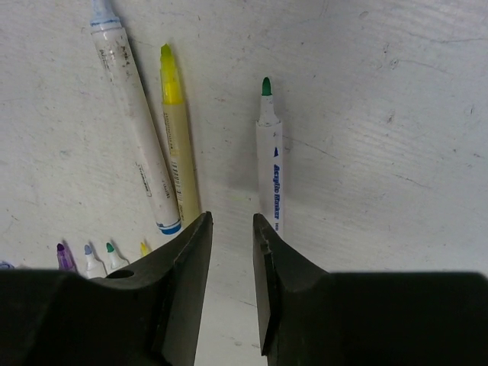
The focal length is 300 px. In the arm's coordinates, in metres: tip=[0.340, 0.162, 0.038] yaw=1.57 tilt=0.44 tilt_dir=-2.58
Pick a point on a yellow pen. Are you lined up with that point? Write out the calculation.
Yellow pen: pixel (178, 145)
Where the gripper would land: (244, 195)
Error right in the image: about -0.033 m
Error up in the image: about 0.030 m
Image right, in the arm's axes = (cos(yaw), sin(yaw)) = (cos(1.57), sin(1.57)) = (0.001, 1.000)
Image up, in the arm's axes = (-sin(yaw), cos(yaw)) = (-1.000, 0.001)
Move = error right * image right + error up * image up = -0.033 * (0.001, 1.000) + 0.030 * (-1.000, 0.001) = (-0.030, -0.033) m
Target = tip + move = (0.340, 0.162) + (-0.030, -0.033) = (0.310, 0.129) m
Length of the move = sqrt((-0.030)^2 + (-0.033)^2) = 0.045 m
Lined up (within 0.02 m)? 0.045 >= 0.02, so no
